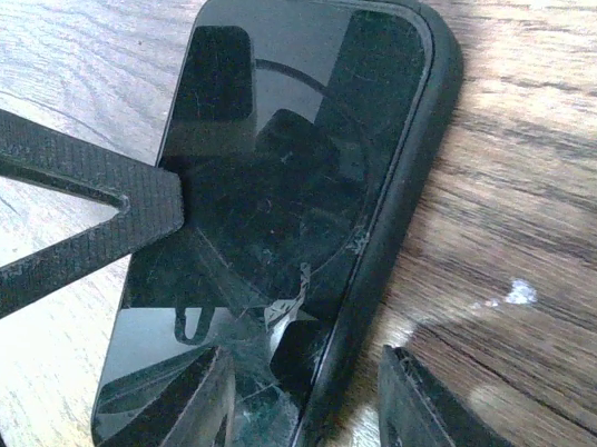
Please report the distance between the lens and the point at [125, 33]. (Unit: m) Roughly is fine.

Somewhere near 0.18 m.

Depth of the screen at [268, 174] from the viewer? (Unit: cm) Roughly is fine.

The depth is 10 cm.

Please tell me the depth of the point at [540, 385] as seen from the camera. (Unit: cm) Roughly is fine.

The point at [540, 385] sits about 8 cm away.

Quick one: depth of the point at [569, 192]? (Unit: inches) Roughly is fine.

3 in from the camera.

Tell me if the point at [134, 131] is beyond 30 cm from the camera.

no

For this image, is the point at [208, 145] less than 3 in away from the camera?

no

